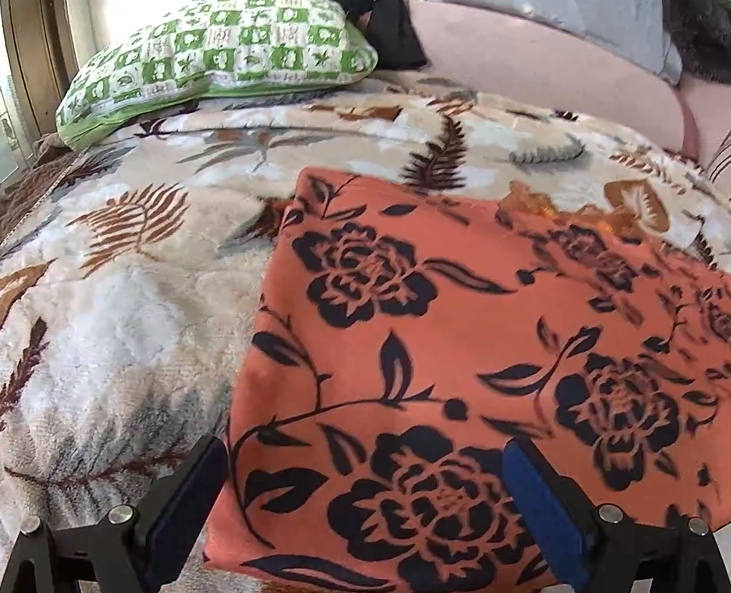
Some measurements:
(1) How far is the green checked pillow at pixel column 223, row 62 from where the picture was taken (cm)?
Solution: 39.3
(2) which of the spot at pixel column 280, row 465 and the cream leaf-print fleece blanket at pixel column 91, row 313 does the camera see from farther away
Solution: cream leaf-print fleece blanket at pixel column 91, row 313
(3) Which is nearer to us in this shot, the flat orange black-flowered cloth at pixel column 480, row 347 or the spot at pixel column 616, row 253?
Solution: flat orange black-flowered cloth at pixel column 480, row 347
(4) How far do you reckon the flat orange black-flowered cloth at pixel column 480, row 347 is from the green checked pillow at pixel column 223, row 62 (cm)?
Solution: 49.4
